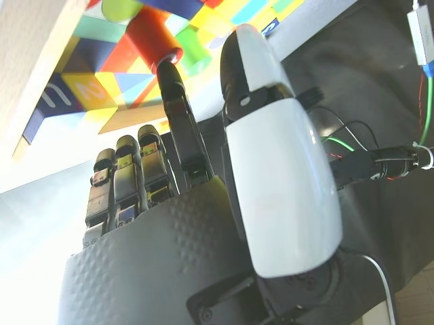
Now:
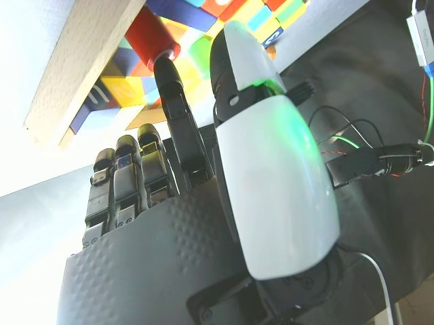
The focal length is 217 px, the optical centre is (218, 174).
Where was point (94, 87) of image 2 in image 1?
[51, 86]
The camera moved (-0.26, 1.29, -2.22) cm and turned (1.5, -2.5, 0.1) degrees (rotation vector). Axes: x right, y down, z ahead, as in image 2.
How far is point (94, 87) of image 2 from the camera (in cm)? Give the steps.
In image 1: (51, 86)
Lens distortion: too large to triangulate
Estimated depth: about 13.0 cm
